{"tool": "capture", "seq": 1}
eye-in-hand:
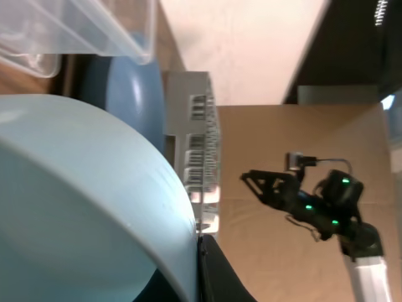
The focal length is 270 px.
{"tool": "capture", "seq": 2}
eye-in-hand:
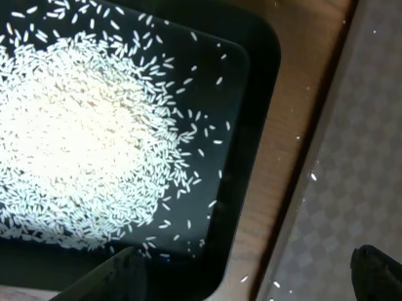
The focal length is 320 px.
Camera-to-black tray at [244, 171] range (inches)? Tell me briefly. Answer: 8.4 inches or so.
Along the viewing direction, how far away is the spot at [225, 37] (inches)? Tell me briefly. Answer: Approximately 8.7 inches.
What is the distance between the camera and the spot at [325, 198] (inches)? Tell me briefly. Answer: It's 9.6 inches away.
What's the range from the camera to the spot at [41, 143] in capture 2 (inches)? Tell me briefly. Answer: It's about 8.7 inches away.
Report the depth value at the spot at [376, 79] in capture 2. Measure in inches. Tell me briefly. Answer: I'd say 9.3 inches.
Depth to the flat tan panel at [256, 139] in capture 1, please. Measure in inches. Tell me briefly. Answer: Somewhere near 45.8 inches.
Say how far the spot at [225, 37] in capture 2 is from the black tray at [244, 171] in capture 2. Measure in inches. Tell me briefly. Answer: roughly 3.7 inches
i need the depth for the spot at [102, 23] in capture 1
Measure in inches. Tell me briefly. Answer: Close to 5.9 inches.
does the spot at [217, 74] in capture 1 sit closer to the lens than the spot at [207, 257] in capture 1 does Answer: no
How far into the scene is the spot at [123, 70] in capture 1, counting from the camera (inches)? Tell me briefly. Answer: About 14.7 inches.
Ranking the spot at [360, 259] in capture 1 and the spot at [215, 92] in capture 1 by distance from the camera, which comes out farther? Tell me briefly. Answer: The spot at [215, 92] in capture 1 lies farther out.
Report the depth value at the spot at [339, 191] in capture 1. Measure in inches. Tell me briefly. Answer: 22.1 inches or so.
